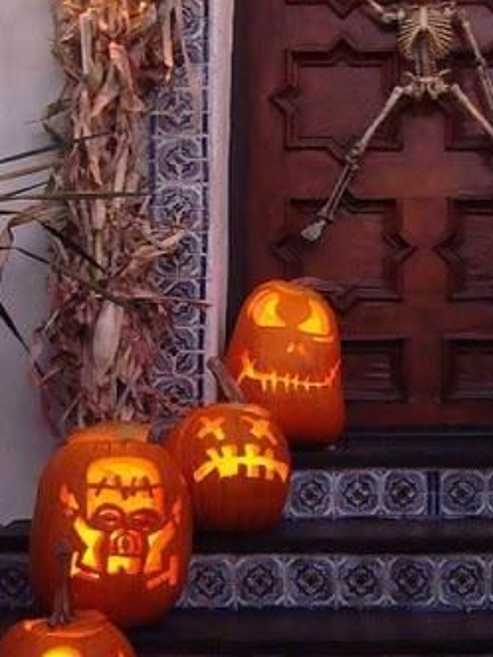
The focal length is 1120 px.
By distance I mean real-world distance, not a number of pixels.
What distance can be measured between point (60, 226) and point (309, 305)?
73 cm

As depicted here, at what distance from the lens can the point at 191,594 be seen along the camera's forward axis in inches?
104

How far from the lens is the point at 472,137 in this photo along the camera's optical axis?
3650 millimetres

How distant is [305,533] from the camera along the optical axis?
2.73 metres

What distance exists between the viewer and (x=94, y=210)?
10.2 ft

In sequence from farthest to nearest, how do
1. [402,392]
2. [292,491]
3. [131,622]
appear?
1. [402,392]
2. [292,491]
3. [131,622]

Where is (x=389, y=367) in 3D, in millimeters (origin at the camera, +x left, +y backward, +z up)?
(-466, -3653, -126)

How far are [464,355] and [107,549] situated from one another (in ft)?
5.33

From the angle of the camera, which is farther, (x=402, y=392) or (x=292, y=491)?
(x=402, y=392)

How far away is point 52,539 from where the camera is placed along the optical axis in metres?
2.48

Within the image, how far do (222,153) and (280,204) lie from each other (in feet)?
1.07

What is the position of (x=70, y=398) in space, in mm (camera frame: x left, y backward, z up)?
(493, -3213, -197)

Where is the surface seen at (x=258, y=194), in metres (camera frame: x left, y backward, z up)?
(-0.04, -3.69, 0.44)

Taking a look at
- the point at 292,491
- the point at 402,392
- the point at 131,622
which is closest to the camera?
the point at 131,622

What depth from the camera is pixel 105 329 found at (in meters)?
3.09

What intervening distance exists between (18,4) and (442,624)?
2246mm

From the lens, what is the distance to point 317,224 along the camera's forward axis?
3625 millimetres

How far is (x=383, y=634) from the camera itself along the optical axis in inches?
92.7

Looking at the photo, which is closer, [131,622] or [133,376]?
[131,622]

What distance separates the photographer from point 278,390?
3.10 meters

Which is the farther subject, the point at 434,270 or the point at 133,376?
the point at 434,270

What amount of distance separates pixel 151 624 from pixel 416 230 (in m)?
1.69

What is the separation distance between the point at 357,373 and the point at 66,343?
3.25 ft
